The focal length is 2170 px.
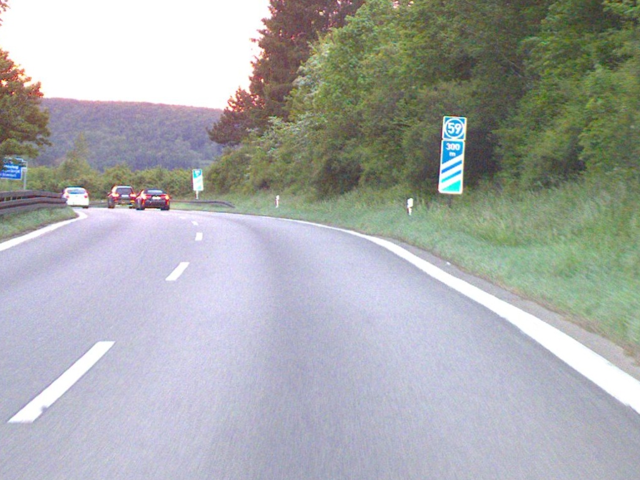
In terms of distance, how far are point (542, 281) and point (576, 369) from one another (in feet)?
33.1

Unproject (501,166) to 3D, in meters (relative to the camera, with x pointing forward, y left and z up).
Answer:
(72.44, -6.07, 2.44)

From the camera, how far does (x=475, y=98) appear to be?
233 feet

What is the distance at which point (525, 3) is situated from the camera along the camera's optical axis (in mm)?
65841

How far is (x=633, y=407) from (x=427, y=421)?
1.41 m

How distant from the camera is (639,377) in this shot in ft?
52.4

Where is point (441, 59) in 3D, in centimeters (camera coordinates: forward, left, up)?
(7735, -434, 641)

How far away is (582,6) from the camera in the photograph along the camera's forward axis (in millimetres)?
58770

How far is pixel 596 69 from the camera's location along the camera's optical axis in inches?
2215

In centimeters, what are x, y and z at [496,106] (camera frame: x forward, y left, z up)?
(6861, -561, 421)

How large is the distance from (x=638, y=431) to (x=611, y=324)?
7719 millimetres

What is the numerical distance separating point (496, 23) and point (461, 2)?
9.01 m

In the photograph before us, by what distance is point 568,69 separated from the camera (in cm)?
5752

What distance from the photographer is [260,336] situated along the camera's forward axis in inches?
781

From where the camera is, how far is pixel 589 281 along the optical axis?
24.1m

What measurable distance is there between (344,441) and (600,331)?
8.27 meters

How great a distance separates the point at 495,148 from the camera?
7290cm

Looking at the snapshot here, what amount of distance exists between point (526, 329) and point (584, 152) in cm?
3306
